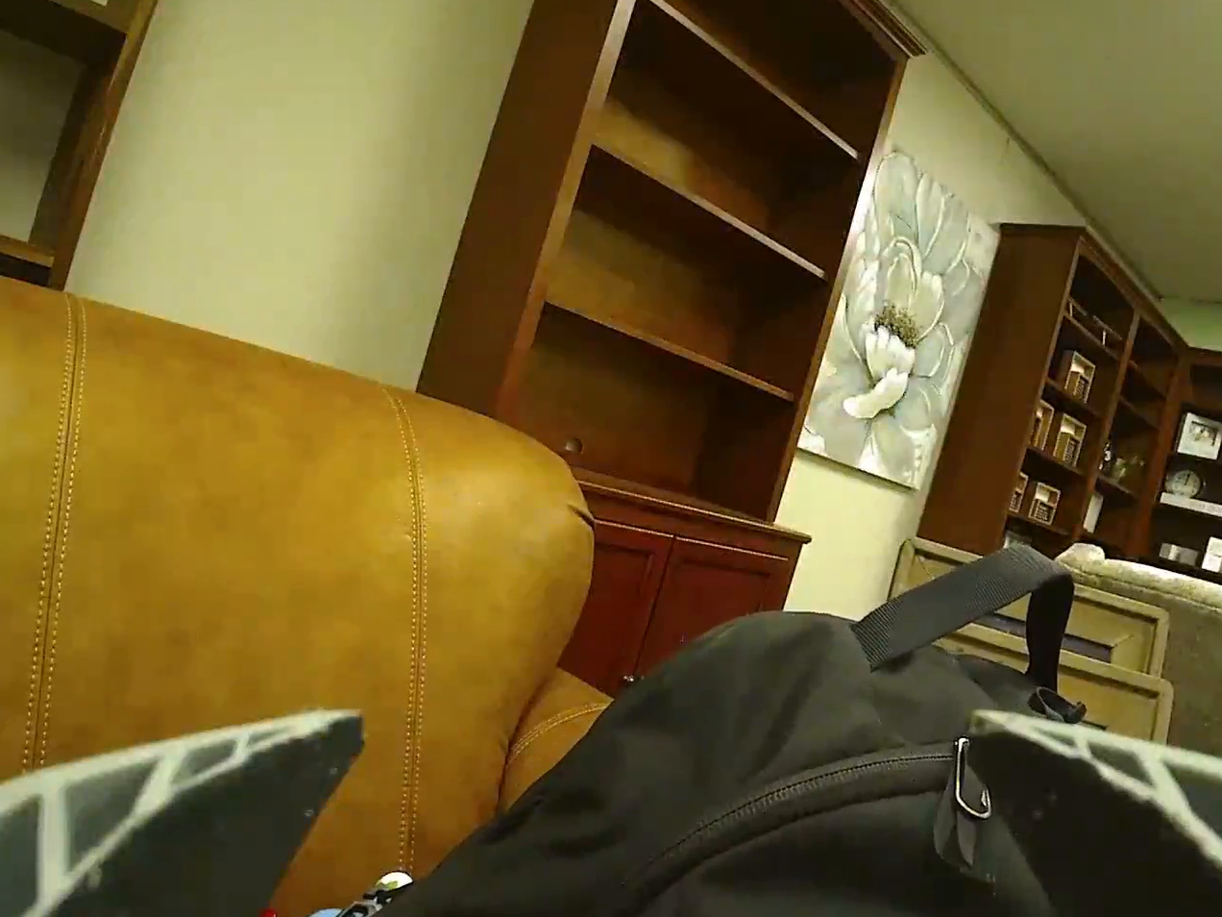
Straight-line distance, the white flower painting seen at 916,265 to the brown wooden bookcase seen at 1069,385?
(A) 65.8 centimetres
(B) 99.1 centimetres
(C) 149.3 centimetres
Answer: B
